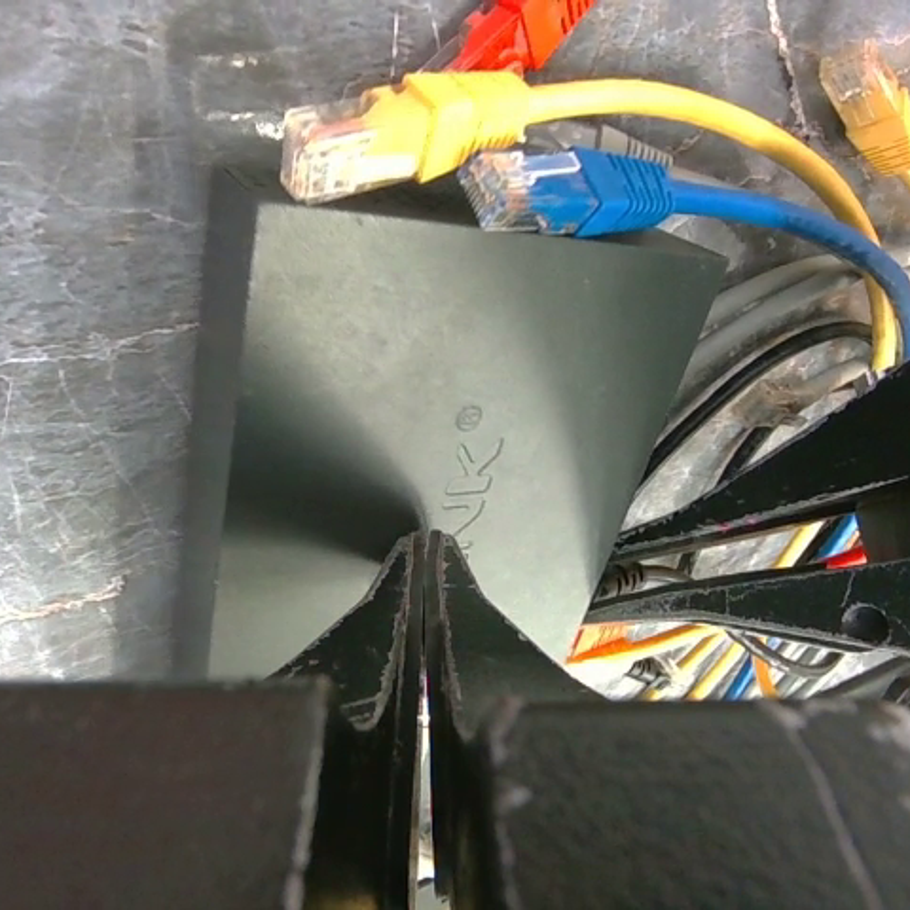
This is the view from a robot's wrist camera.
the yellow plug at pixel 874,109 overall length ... 3.4 cm
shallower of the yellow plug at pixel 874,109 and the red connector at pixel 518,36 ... The red connector
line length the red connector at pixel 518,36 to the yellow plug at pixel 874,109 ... 10.5 cm
